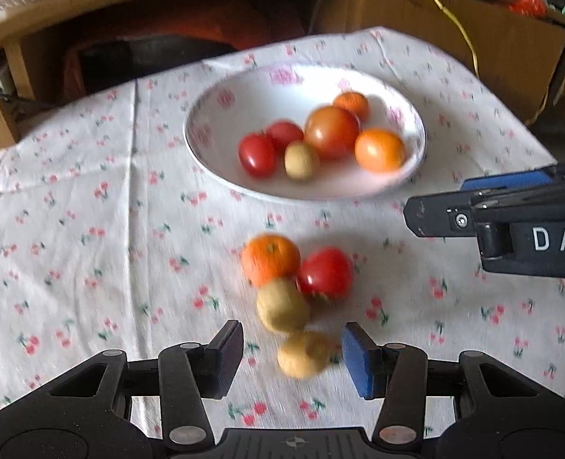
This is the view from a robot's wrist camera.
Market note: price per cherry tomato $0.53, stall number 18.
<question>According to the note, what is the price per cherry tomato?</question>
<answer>$0.53</answer>
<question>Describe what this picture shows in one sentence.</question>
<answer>A gripper reaches over a table with a patterned cloth, where small round red, orange and tan fruits or vegetables sit in and in front of a shallow white dish.</answer>
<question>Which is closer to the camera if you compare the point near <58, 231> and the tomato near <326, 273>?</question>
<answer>tomato</answer>
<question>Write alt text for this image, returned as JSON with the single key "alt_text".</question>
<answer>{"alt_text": "Black gripper fingers above a patterned tablecloth with small round produce and a white dish"}</answer>
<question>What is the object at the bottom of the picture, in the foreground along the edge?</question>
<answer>It is a black robotic gripper with two fingers.</answer>
